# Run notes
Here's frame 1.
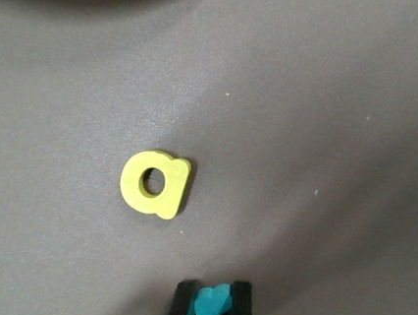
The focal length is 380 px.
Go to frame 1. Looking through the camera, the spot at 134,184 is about 152 mm away.
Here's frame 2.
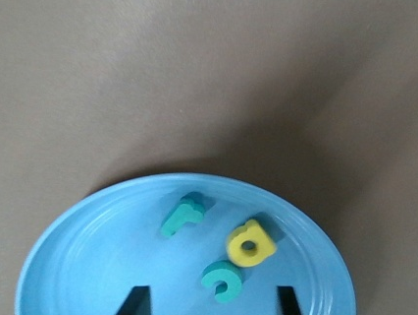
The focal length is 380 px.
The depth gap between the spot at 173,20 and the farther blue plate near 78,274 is 42 mm.
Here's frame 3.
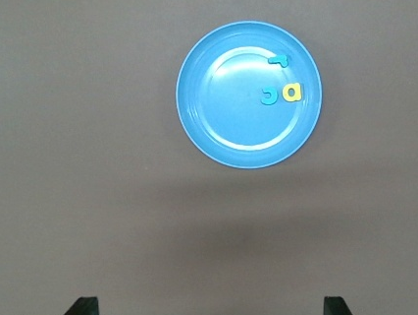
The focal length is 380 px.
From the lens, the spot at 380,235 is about 549 mm away.
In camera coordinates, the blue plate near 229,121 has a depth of 541 mm.
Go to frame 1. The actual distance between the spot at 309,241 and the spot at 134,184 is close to 74 mm.
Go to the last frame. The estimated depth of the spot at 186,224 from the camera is 580 mm.
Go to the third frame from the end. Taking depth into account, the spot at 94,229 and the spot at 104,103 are 52 mm apart.
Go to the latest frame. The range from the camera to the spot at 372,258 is 556 mm.
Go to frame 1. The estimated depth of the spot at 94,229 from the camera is 161 mm.
